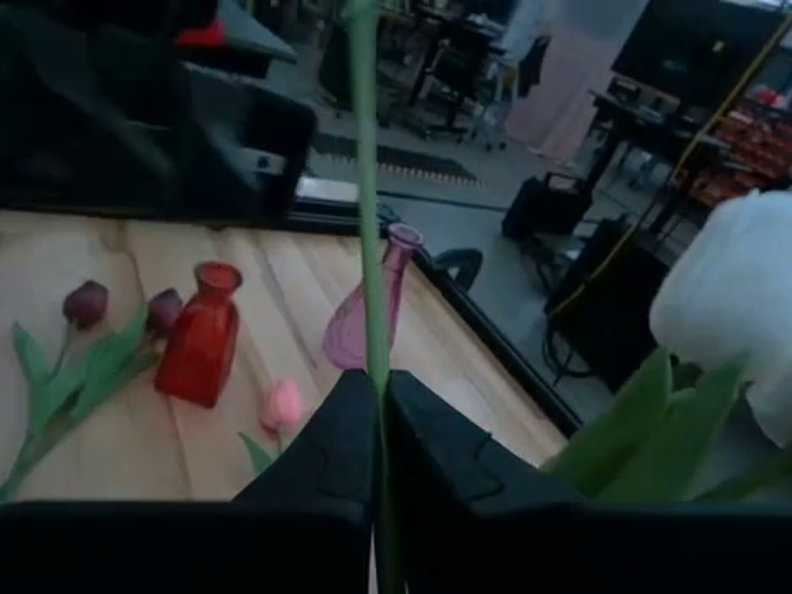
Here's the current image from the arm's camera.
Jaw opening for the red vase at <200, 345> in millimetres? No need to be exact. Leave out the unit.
48
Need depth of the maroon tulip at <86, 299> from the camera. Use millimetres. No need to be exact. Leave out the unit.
452
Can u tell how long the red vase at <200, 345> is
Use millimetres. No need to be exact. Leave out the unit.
114
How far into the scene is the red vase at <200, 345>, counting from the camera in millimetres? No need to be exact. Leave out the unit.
408
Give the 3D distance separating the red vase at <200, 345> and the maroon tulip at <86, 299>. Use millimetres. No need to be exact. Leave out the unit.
121
